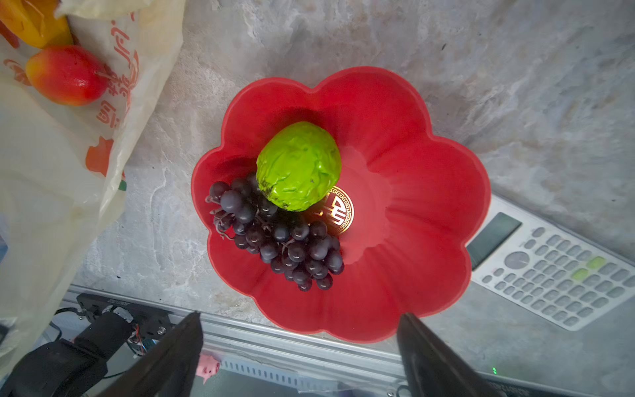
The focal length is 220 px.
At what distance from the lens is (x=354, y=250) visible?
0.255m

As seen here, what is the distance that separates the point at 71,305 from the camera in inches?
17.53

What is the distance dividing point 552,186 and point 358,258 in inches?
7.04

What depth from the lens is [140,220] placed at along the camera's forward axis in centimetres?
31.8

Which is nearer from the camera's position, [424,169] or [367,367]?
[424,169]

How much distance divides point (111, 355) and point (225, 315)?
0.673ft

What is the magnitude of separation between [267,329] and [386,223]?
0.804 ft

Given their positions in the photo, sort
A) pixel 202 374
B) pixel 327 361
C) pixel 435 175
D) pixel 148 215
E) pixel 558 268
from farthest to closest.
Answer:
pixel 202 374, pixel 327 361, pixel 148 215, pixel 558 268, pixel 435 175

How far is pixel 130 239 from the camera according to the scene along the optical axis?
338 mm

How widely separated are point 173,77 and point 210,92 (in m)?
0.042

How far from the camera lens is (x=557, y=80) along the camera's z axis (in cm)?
16.3

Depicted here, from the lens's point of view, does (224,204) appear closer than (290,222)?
Yes

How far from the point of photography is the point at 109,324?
0.381m

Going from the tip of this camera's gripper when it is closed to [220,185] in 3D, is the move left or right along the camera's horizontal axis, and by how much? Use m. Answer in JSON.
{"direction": "left", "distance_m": 0.069}

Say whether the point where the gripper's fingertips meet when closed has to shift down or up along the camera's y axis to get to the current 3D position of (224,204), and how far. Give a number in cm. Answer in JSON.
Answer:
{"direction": "up", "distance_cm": 4.6}

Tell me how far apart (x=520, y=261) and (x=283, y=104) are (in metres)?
0.250

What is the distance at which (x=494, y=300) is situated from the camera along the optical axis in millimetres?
242

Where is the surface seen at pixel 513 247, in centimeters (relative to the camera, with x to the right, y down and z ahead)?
(19.3, 4.1, 20.1)

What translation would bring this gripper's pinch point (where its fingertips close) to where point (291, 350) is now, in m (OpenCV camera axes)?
(-0.012, 0.173, 0.258)

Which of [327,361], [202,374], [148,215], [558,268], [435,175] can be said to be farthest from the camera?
[202,374]

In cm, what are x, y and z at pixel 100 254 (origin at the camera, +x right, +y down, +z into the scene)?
(-33.1, 8.6, 37.0)

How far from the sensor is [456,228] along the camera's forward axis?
17.7cm

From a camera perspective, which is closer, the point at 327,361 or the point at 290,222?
the point at 290,222

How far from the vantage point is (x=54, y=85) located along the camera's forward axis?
201mm

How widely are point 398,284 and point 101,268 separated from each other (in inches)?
18.57

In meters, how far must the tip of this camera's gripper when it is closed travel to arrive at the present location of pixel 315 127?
0.128

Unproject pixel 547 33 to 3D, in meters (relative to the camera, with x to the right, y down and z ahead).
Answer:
(0.172, -0.108, 0.155)
